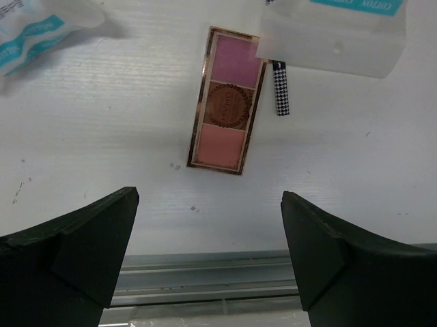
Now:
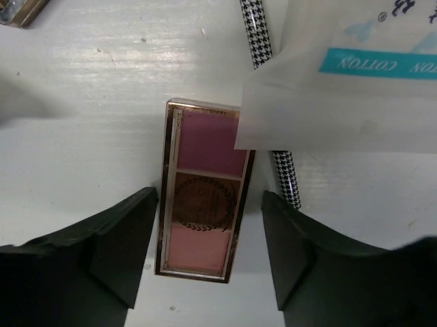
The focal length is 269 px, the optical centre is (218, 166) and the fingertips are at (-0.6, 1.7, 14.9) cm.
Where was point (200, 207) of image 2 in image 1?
[226, 107]
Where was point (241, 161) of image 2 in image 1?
[255, 74]
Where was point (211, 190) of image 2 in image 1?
[234, 94]
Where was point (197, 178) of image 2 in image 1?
[225, 85]
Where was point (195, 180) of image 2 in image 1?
[224, 86]
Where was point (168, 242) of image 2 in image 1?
[199, 137]
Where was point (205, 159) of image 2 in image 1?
[231, 70]
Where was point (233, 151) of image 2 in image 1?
[251, 66]
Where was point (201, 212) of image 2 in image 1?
[226, 111]
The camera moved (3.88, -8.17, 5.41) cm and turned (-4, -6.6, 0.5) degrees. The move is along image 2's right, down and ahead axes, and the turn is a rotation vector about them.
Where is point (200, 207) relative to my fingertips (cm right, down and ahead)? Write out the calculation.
In image 1: (226, 107)
Lens distortion: small
Corrected for the turn = (226, 107) rotated by (4, 6.6, -0.5) degrees = (257, 86)
Parallax in y = 86 - 207 = -121 px
Pixels from centre = 86 - 166 = -80 px
Depth = (focal length × move down - pixels from centre × move ahead) / parallax = (269 × (-8.17) - (-80) × 5.41) / (-121) = (-2197.73 - (-432.8)) / (-121) = -1764.93 / (-121) = 14.6 cm
Right of the camera = (x - centre x) × depth / focal length = (200 - 218) × 14.6 / 269 = -1.0 cm
Down from the camera = (y - centre y) × depth / focal length = (207 - 166) × 14.6 / 269 = 2.2 cm
Offset = (right, down, depth) - fingertips = (-1.0, 2.2, 14.6) - (-0.6, 1.7, 14.9) = (-0.4, 0.5, -0.3) cm
Between the fingers? yes
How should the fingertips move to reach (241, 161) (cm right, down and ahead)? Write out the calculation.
In image 1: (255, 74)
Lens distortion: small
Corrected for the turn = (255, 74) rotated by (4, 6.6, -0.5) degrees = (288, 50)
Parallax in y = 50 - 161 = -111 px
Pixels from centre = 50 - 166 = -116 px
Depth = (focal length × move down - pixels from centre × move ahead) / parallax = (269 × (-8.17) - (-116) × 5.41) / (-111) = (-2197.73 - (-627.56)) / (-111) = -1570.17 / (-111) = 14.1 cm
Right of the camera = (x - centre x) × depth / focal length = (241 - 218) × 14.1 / 269 = 1.2 cm
Down from the camera = (y - centre y) × depth / focal length = (161 - 166) × 14.1 / 269 = -0.3 cm
Offset = (right, down, depth) - fingertips = (1.2, -0.3, 14.1) - (-0.6, 1.7, 14.9) = (1.8, -2.0, -0.8) cm
Between the fingers? no
